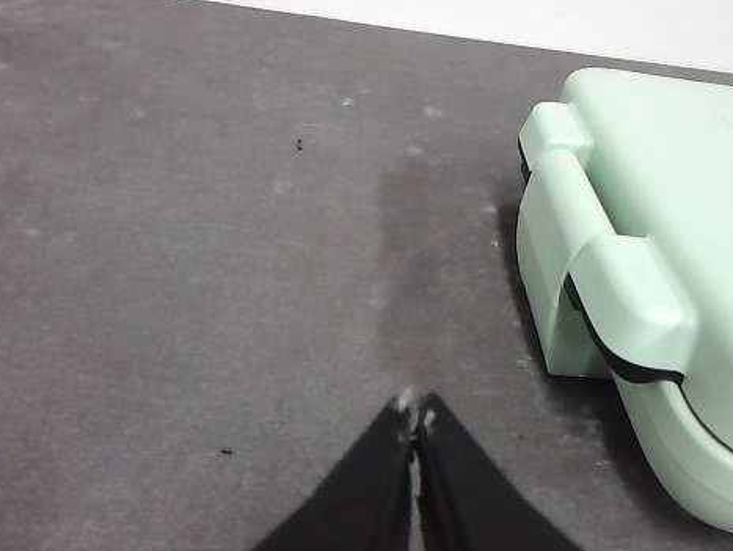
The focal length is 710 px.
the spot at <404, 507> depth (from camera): 0.105 m
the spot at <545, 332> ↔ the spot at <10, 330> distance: 0.216 m
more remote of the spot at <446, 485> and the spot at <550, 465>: the spot at <550, 465>
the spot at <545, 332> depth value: 0.296 m
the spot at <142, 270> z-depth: 0.336 m
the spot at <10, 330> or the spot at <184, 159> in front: the spot at <10, 330>
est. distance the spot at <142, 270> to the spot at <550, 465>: 0.199 m
